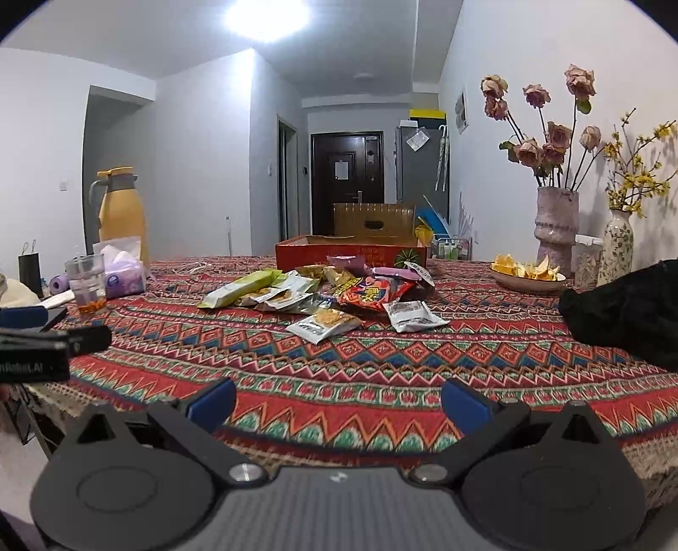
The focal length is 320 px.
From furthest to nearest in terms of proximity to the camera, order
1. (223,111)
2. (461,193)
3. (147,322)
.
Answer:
1. (223,111)
2. (461,193)
3. (147,322)

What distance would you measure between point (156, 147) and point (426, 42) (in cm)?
305.4

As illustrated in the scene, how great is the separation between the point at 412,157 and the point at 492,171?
1602mm

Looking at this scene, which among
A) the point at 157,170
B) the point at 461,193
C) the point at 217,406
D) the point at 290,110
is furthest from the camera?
the point at 290,110

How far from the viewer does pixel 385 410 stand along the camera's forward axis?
0.232 m

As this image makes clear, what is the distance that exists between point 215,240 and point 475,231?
2.469m

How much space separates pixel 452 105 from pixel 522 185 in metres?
1.839

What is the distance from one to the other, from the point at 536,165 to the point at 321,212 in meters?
4.623

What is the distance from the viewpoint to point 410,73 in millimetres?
3103

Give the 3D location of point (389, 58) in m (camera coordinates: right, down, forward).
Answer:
(0.557, -2.835, 2.754)

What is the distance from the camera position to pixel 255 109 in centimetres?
270.4

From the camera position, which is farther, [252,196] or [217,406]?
[252,196]

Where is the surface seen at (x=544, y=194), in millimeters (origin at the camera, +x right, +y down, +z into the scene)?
(522, -286, 650)

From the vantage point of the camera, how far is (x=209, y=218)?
9.782ft

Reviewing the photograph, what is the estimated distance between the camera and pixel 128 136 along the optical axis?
2822mm

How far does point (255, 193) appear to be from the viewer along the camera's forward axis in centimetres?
299.5

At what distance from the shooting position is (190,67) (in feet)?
8.140

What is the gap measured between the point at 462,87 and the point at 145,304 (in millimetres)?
2599

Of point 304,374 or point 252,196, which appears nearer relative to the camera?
point 304,374

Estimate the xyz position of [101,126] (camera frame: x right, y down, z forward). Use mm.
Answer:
(-3247, -2433, 2816)

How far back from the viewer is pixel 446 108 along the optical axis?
267.4 cm

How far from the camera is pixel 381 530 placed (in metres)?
0.041
